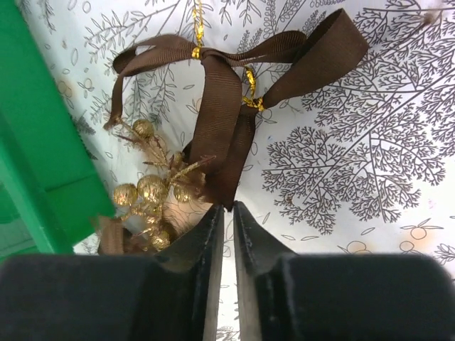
If this image were projected onto a see-through screen, is the green tray at (52, 192) on the right or left for viewers behind the screen? -> right
Would swinging the camera right bring the green tray at (52, 192) closer to the middle of the image? -> no
